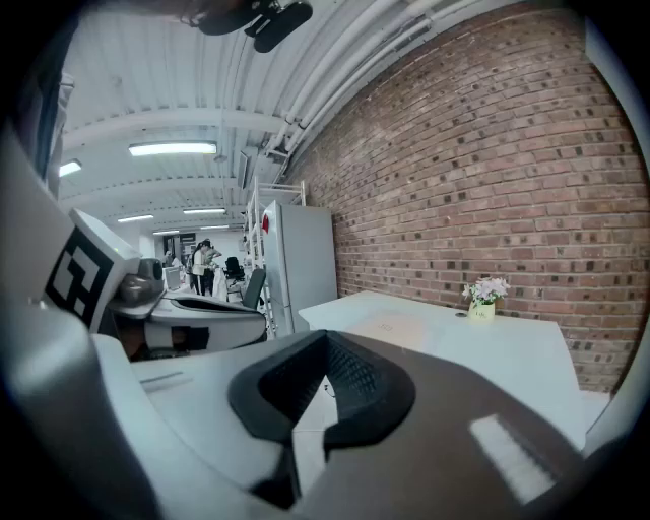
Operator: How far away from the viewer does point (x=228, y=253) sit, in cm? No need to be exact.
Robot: Point (x=228, y=253) sits about 428 cm away.
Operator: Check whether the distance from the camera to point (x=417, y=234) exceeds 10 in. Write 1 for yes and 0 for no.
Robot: 1
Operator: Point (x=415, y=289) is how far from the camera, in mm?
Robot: Point (x=415, y=289) sits about 859 mm away.
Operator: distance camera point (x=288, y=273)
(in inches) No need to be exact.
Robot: It's about 46 in away.
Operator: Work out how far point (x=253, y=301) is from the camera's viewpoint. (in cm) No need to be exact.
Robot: The depth is 118 cm.
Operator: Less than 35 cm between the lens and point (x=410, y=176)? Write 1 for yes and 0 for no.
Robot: 0
